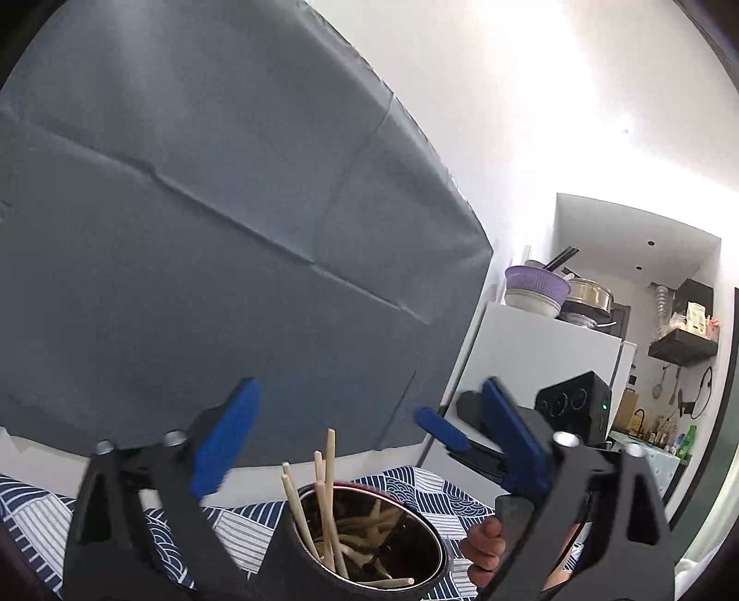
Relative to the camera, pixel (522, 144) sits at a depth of 84.9 centimetres.
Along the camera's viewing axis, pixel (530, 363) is 70.4 centimetres out.
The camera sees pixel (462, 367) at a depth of 82.2 centimetres.
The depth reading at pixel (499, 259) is 85.6 centimetres.
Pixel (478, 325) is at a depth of 83.1 centimetres.
